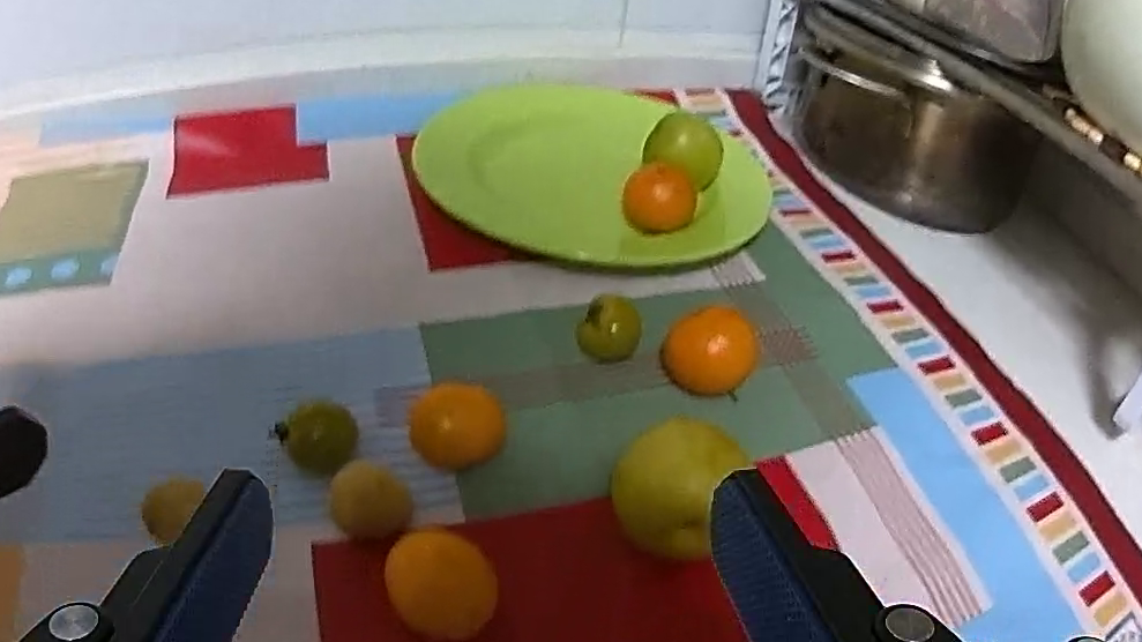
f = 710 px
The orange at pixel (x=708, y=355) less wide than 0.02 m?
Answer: no
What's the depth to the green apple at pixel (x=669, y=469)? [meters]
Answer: 0.217 m
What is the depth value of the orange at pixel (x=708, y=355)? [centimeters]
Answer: 28.2 cm
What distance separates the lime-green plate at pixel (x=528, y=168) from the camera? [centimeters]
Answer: 44.5 cm
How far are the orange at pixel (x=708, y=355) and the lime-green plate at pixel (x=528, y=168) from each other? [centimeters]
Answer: 20.4 cm
